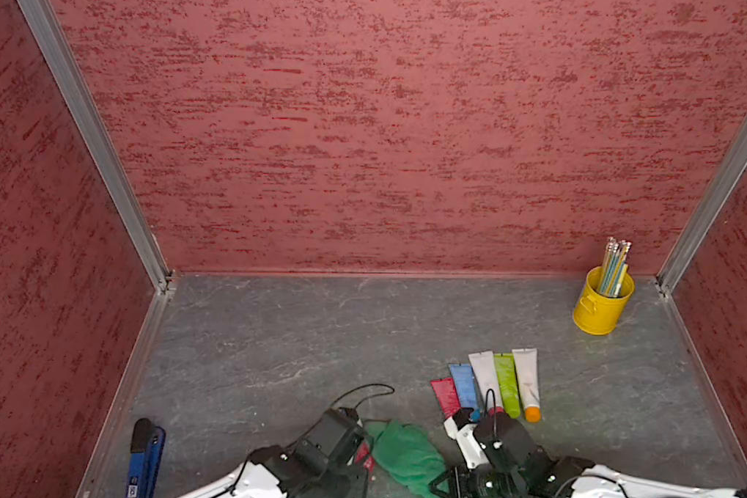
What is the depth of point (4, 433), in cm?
77.1
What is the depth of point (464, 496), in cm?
76.9
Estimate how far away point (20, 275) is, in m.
0.800
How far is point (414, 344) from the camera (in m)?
1.121
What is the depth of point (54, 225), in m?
0.885
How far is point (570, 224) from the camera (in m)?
1.147
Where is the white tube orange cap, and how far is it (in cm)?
(525, 361), 107.8 cm
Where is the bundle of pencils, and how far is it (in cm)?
(615, 262), 105.9 cm
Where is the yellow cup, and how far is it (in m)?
(596, 312), 1.081 m
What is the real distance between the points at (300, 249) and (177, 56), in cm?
45.2
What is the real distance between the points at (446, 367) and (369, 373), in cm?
15.7
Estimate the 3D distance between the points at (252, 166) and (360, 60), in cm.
30.0
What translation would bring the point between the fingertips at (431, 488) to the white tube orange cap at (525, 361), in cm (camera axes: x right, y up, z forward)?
20.9, 19.2, 21.6
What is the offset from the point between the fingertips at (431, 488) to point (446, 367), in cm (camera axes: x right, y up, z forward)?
4.7, 18.1, 20.6
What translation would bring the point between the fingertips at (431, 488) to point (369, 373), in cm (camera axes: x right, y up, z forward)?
-11.0, 16.8, 21.0
